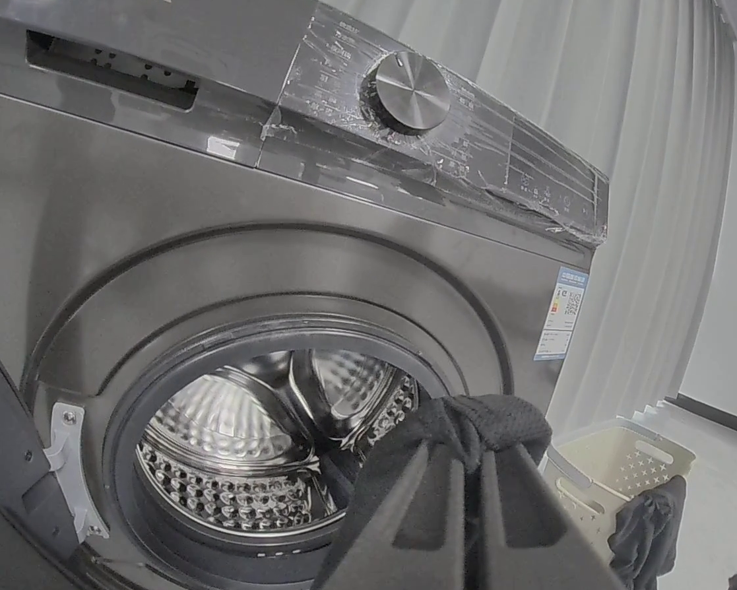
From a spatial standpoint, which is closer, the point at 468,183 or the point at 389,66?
the point at 389,66

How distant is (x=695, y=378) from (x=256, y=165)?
2696 mm

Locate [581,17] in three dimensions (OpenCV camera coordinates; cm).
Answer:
(61.7, -86.0, 69.6)

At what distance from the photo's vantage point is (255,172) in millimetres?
207

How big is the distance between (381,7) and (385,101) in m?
0.660

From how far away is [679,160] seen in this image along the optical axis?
1.057 meters

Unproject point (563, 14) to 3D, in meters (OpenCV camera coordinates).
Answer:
(0.530, -0.823, 0.674)

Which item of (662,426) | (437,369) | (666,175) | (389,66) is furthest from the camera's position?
(662,426)

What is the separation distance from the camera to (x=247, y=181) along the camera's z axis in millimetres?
207

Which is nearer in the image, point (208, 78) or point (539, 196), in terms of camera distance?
point (208, 78)

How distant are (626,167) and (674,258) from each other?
0.711 metres

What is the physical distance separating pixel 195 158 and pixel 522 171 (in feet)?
0.852

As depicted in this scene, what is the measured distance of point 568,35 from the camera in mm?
705

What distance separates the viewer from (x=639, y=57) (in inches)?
31.95

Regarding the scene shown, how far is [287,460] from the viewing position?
61.5 cm

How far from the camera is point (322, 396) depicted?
622 mm

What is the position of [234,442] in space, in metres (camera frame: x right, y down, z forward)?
(-0.225, 0.242, 0.556)

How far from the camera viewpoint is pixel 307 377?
597 mm

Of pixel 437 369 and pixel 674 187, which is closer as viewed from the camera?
pixel 437 369

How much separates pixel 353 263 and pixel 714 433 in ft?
7.948

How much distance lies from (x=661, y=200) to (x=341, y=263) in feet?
5.016

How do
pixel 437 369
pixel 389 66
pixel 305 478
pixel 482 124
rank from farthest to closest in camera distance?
pixel 305 478 → pixel 437 369 → pixel 482 124 → pixel 389 66

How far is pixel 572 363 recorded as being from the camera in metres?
1.094
